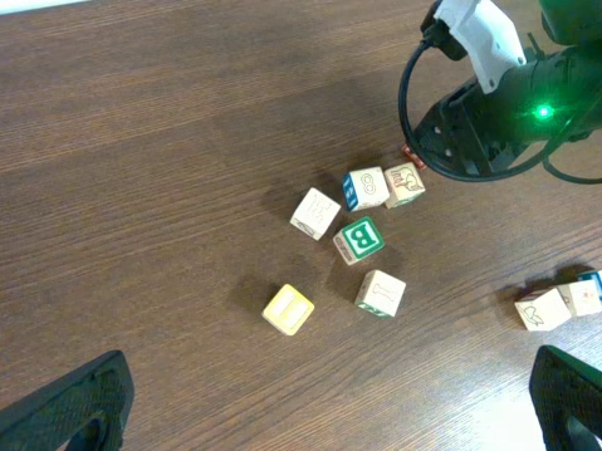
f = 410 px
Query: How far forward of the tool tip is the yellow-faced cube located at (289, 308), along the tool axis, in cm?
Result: 19.0
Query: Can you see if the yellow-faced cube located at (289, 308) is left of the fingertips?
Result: Yep.
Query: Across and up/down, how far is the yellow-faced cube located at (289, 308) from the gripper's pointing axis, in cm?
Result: left: 3.5, then down: 12.7
